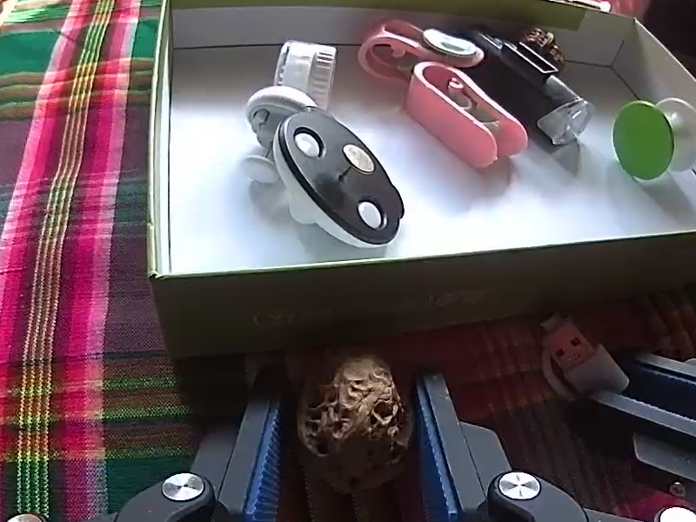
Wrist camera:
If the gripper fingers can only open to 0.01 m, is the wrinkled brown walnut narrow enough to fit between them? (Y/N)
N
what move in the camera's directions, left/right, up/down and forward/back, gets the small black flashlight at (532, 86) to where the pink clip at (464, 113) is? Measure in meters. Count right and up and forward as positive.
[-0.034, -0.018, -0.019]
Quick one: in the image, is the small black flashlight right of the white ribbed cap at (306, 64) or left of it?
right
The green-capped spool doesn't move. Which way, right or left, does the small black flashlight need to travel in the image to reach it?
right
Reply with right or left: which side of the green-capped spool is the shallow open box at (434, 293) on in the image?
left
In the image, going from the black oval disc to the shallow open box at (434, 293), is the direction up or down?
down
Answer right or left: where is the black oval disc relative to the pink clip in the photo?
left
